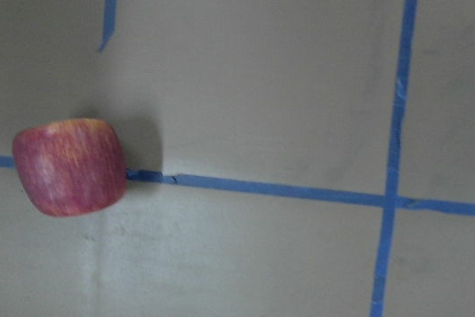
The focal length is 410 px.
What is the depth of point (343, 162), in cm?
33.6
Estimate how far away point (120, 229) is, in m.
0.357
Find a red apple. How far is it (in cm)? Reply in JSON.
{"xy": [68, 160], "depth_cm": 28.5}
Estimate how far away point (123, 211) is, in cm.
35.5
